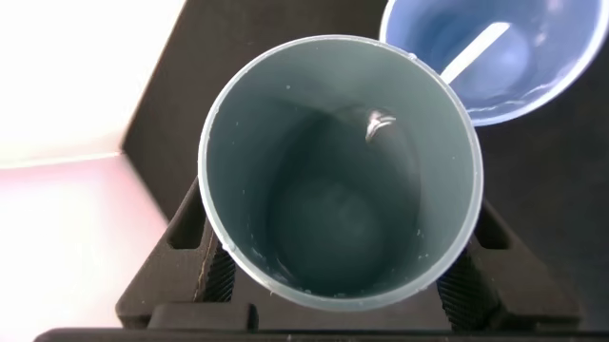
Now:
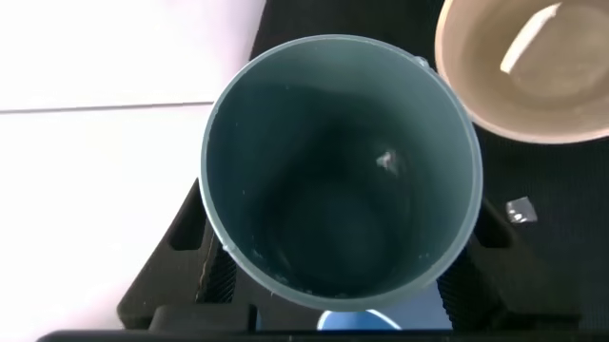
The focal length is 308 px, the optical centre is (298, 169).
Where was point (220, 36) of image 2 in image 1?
out of view
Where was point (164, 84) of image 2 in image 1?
out of view
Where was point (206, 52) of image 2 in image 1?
out of view
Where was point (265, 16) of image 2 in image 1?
out of view
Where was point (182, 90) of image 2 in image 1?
out of view
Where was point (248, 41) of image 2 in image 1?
out of view
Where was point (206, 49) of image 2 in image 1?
out of view
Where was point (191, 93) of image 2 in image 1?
out of view
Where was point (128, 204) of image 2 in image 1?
out of view
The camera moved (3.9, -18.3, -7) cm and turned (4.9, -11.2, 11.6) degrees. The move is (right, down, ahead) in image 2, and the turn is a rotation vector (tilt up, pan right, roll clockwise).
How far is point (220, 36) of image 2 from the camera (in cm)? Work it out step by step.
In image 1: out of view, so can't triangulate
Estimated depth ~ 33.0 cm
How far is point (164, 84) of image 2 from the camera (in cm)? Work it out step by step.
In image 1: out of view, so can't triangulate
Estimated depth ~ 34.5 cm
